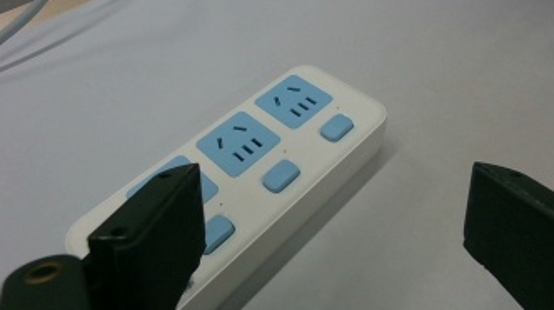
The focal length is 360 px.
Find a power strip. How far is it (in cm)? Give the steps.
Position in the image: (286, 147)
Opposite edges: (190, 141), (284, 240)
Apparent size = √((284 - 190)² + (240 - 141)²) = 137 px
Real size ≈ 7.4 cm
Distance = focal length × real size / apparent size = 360 × 7.4 / 137 = 19.4 cm
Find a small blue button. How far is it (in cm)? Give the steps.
Position in the image: (284, 172)
Opposite edges: (267, 189), (292, 164)
Apparent size = √((292 - 267)² + (189 - 164)²) = 35 px
Real size ≈ 1.8 cm
Distance = focal length × real size / apparent size = 360 × 1.8 / 35 = 18.5 cm
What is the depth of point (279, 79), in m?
0.225
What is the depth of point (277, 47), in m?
0.294
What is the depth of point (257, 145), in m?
0.193
